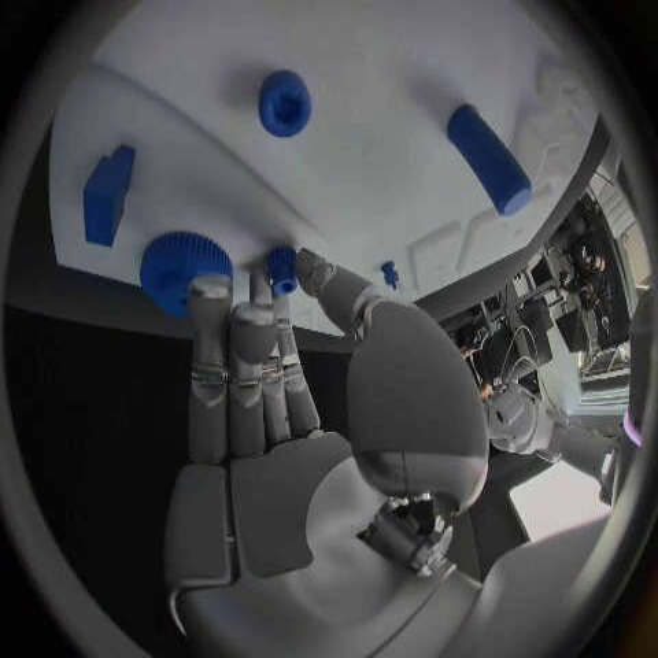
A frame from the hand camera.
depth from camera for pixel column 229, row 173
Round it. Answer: Approx. 6cm.
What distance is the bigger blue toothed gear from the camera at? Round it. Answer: Approx. 8cm.
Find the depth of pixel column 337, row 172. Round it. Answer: Approx. 7cm.
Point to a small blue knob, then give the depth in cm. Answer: column 281, row 267, 11cm
